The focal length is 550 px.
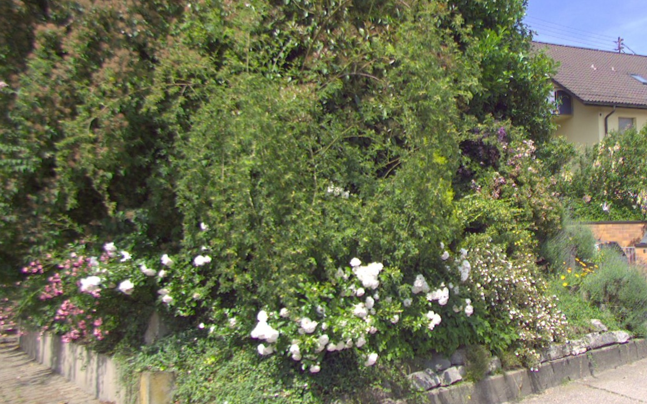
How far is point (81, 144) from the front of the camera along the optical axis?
4.63 meters

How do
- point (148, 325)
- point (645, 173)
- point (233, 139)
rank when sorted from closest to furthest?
point (233, 139) < point (148, 325) < point (645, 173)

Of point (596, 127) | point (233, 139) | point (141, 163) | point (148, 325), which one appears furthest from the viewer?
point (596, 127)

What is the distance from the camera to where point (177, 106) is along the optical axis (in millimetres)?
3942

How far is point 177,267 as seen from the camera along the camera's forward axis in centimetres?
463

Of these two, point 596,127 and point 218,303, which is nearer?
point 218,303

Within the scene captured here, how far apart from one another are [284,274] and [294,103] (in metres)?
1.59

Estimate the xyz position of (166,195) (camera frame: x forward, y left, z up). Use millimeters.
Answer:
(4314, 1142, 39)

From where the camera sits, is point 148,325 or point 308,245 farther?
point 148,325

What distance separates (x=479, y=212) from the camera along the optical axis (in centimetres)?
571

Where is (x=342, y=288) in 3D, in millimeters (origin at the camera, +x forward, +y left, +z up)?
(3738, -132, -565)

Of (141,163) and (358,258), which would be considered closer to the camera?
(358,258)

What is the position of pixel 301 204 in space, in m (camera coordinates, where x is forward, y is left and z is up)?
(3.70, 0.13, -0.02)

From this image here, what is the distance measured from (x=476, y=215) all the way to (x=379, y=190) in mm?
2106

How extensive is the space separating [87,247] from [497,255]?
3.80 m

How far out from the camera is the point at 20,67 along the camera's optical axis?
4.35 m

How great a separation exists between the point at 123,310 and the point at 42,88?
1870 millimetres

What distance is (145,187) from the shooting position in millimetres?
4638

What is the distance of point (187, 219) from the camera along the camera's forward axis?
3852 mm

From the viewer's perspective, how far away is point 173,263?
4.30 meters

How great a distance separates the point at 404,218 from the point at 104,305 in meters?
2.83

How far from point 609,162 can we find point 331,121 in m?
18.7

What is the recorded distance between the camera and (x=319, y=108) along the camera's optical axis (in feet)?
16.4
